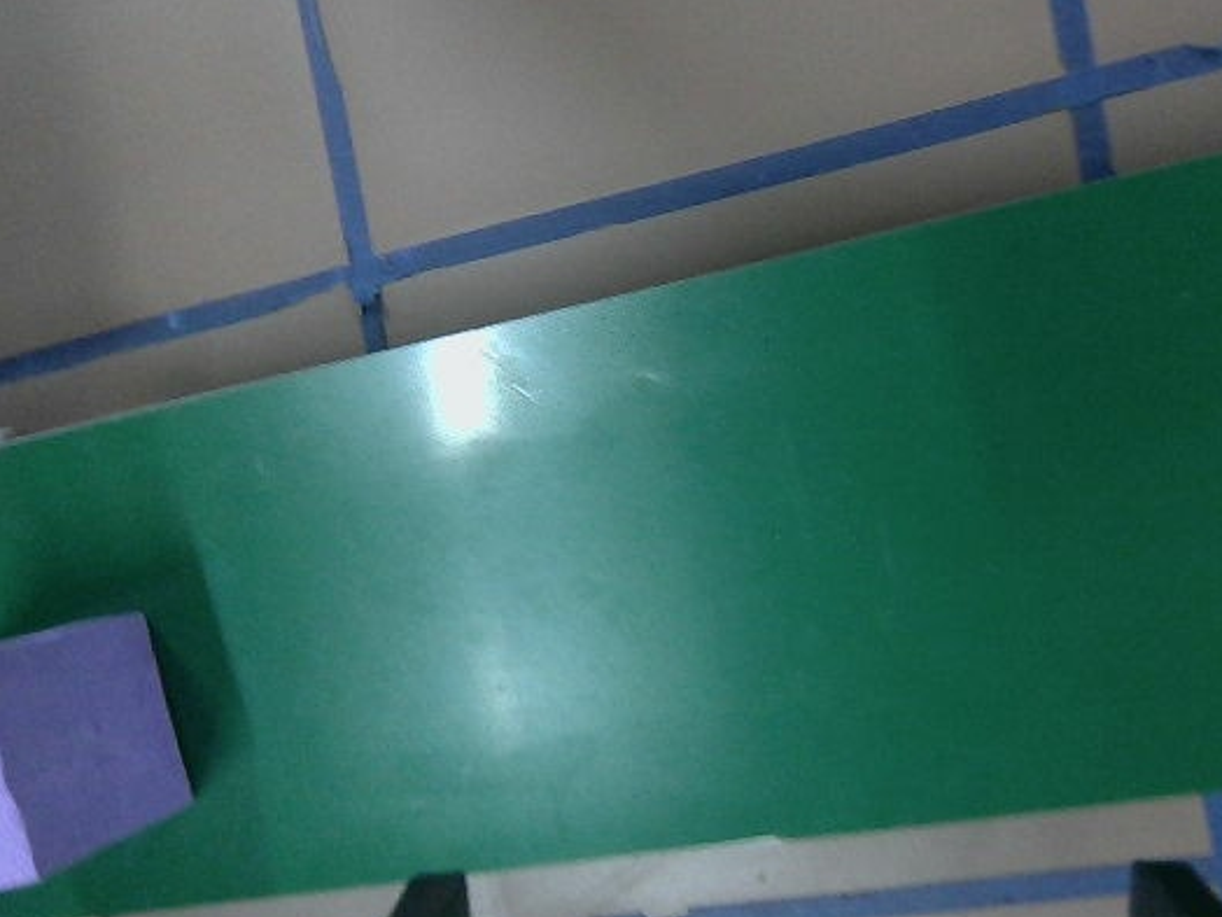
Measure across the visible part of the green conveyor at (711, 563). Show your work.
True size ≈ 15.0 cm
Edge pixels: (679, 285), (744, 834)
Apparent size = √((744 − 679)² + (834 − 285)²) = 553 px
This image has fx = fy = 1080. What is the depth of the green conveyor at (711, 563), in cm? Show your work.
Depth = focal length × true size ÷ apparent size = 1080 × 15.0 ÷ 553 = 29.3 cm
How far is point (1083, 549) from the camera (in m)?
0.272
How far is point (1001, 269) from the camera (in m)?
0.269
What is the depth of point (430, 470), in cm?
30.5
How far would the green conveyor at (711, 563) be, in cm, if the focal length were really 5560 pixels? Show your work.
Depth = focal length × true size ÷ apparent size = 5560 × 15.0 ÷ 553 = 150.8 cm
